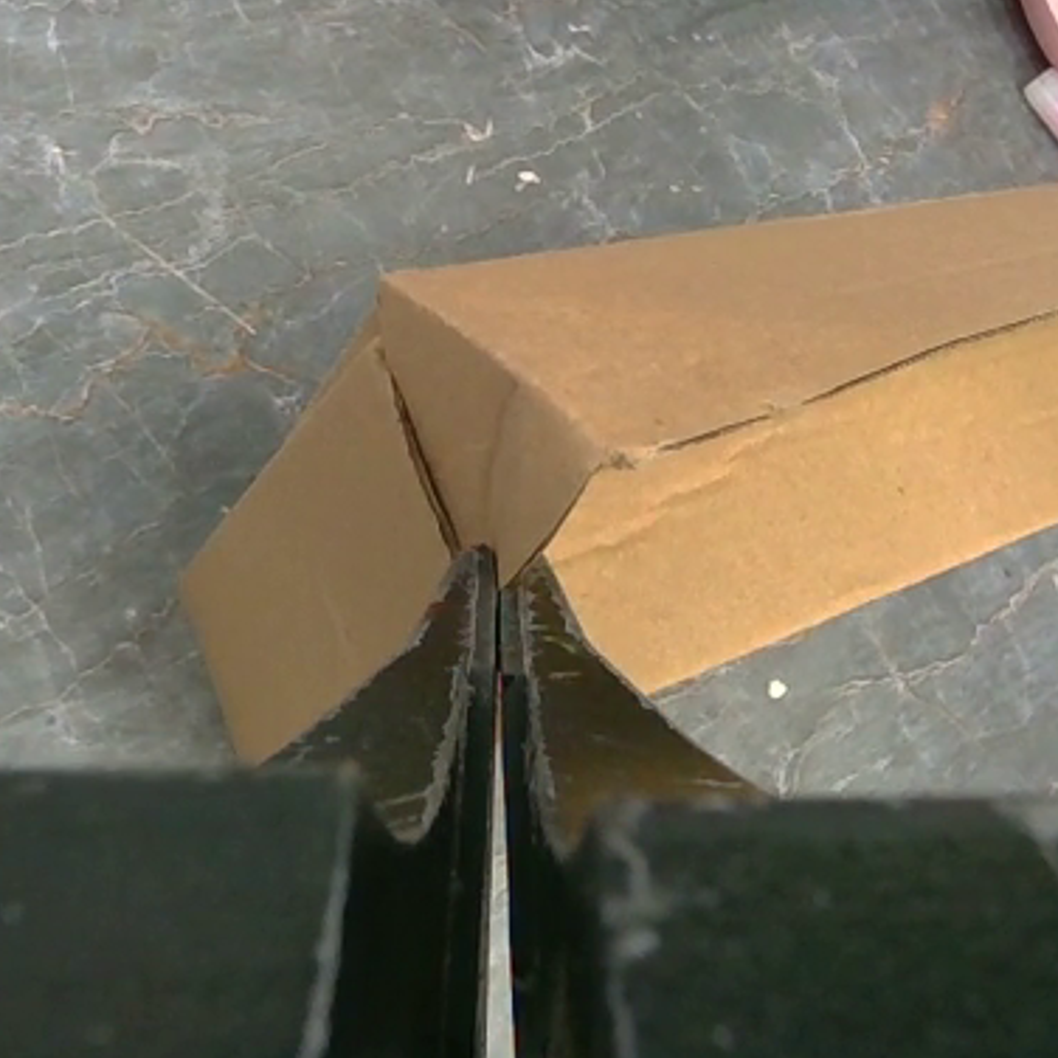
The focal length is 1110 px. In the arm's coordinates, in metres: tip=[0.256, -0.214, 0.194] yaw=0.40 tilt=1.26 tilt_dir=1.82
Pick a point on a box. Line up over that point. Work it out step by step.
Box: at (758, 370)
Spot straight below the gripper: (229, 717)
Gap right in the image ≈ 0.019 m
Gap up in the image ≈ 0.020 m
Image right, in the arm's axes = (cos(yaw), sin(yaw)) = (cos(0.40), sin(0.40)) = (0.921, 0.389)
Image up, in the arm's axes = (-sin(yaw), cos(yaw)) = (-0.389, 0.921)
Move = gap right × image right + gap up × image up = 0.019 × (0.921, 0.389) + 0.020 × (-0.389, 0.921) = (0.010, 0.026) m
Target = tip + move = (0.256, -0.214) + (0.010, 0.026) = (0.266, -0.188) m
Distance to move = √(0.010² + 0.026²) = 0.028 m
Already lined up (within 0.02 m)? 0.028 ≥ 0.02, so no
